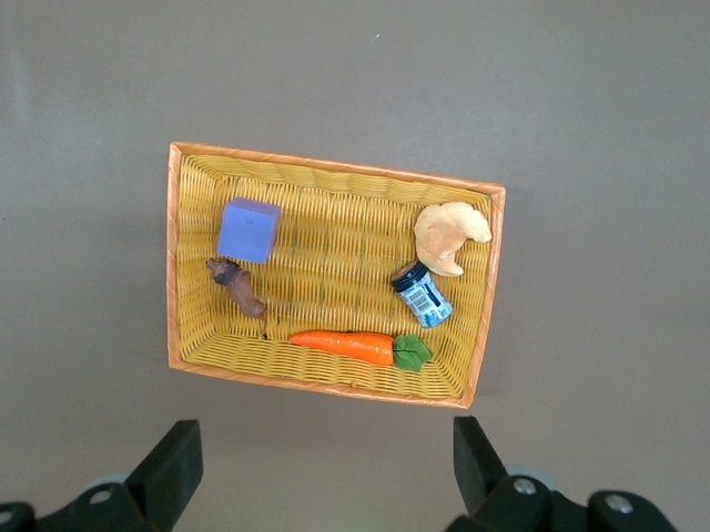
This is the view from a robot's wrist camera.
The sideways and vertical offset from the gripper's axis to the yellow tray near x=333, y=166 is 1.4 centimetres left and 13.6 centimetres up.
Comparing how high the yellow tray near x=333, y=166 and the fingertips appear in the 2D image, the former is higher.
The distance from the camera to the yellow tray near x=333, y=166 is 49.2 centimetres.
